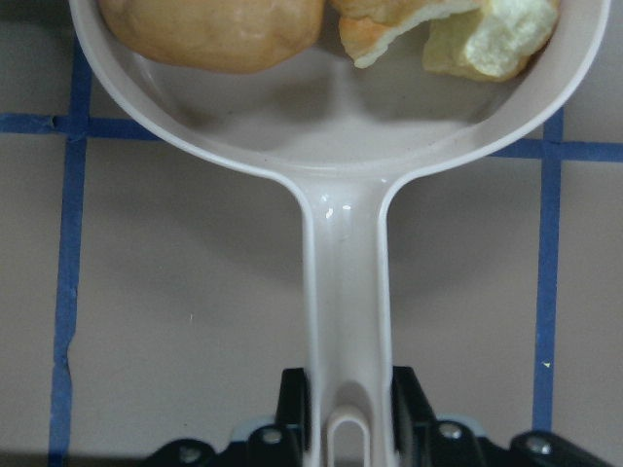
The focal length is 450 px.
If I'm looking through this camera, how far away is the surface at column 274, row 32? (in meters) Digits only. 0.174
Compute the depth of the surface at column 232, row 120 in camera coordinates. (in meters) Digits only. 0.204
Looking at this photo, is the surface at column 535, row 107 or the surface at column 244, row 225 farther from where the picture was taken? surface at column 244, row 225
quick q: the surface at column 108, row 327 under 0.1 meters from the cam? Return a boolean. false
